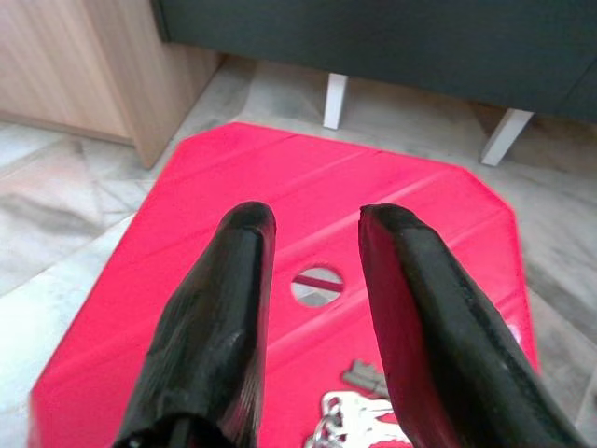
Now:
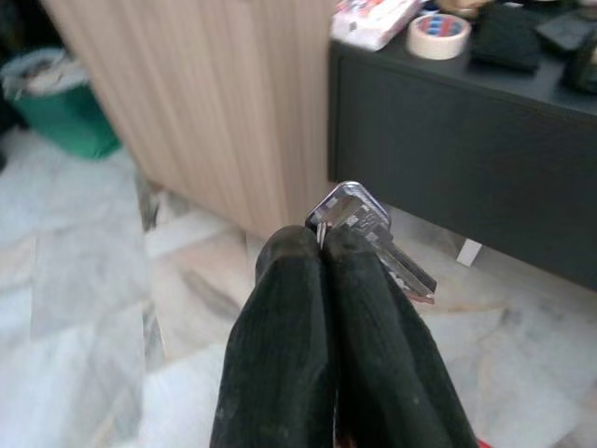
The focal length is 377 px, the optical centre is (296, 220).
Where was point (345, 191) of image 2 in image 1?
moved
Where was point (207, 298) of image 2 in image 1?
[38, 218]
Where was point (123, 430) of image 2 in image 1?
out of view
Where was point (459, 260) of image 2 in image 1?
[325, 125]
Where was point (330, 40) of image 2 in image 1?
out of view
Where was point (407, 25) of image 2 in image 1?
out of view
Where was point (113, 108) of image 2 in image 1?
out of view
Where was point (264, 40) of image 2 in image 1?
out of view
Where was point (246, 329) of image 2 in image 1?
on the gripper
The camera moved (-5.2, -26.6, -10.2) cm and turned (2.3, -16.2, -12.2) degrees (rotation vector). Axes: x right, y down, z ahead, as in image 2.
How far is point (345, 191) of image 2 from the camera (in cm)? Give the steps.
In image 1: it moved, so can't triangulate
Depth ≈ 11.0 cm
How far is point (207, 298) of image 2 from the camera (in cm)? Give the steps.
In image 1: (38, 218)
Lens distortion: small
With the camera's turn undone = (38, 218) rotated by (-2.3, 16.2, 12.2) degrees = (175, 195)
Disparity in y = 195 − 298 = -103 px
Pixels from centre = 195 − 220 = -25 px
Depth = (focal length × move down − pixels from centre × move ahead) ÷ disparity = (377 × (-26.6) − (-25) × (-10.2)) ÷ (-103) = (-10028.2 − 255) ÷ (-103) = -10283.2 ÷ (-103) = 99.8 cm
